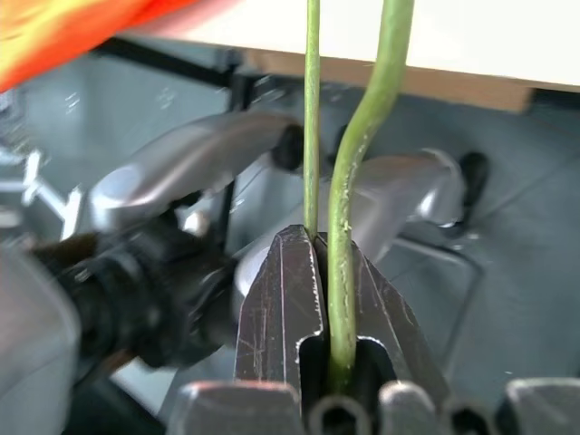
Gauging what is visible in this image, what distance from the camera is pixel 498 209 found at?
75.4 centimetres

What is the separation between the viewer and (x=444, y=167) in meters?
0.471

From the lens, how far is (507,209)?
2.438 feet

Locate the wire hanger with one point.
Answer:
(343, 227)

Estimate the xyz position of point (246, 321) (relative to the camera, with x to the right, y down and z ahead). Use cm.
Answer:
(-0.7, 1.9, 6.5)

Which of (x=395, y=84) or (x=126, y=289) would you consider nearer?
(x=395, y=84)

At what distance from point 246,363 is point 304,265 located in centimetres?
2.1

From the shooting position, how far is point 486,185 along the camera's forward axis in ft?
2.499

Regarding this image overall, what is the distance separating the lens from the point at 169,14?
20.5cm

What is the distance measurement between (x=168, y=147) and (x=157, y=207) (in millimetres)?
81

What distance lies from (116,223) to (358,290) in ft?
1.205

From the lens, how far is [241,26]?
186mm

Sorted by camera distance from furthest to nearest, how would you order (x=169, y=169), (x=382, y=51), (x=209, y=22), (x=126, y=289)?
1. (x=169, y=169)
2. (x=126, y=289)
3. (x=209, y=22)
4. (x=382, y=51)

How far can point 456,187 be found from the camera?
487mm

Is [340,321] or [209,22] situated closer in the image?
[340,321]

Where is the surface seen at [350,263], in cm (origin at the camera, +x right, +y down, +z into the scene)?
(1.2, 0.8, 6.5)

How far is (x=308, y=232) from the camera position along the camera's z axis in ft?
0.276

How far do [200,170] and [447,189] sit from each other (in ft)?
1.042
